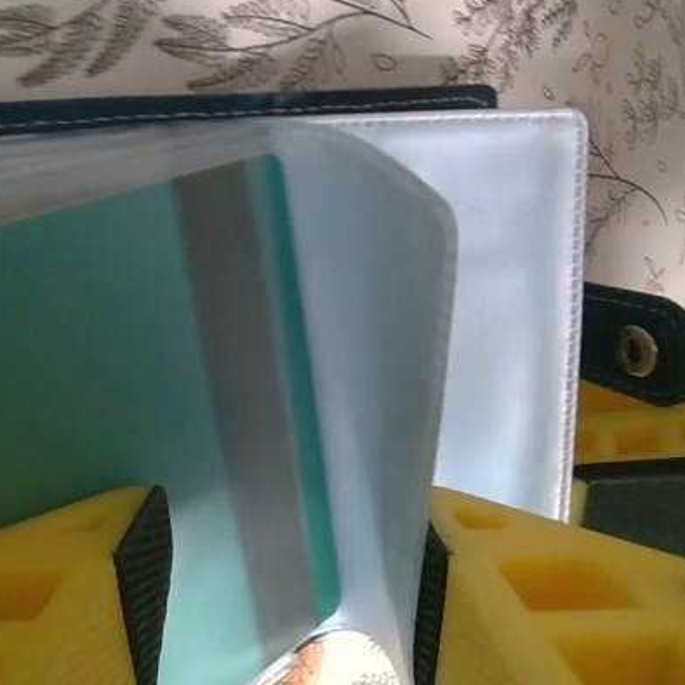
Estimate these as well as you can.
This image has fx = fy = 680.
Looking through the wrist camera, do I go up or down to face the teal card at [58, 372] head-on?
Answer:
up
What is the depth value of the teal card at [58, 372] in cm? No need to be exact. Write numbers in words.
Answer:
nine centimetres
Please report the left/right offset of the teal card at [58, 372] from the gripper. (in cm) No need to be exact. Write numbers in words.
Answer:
three centimetres to the left
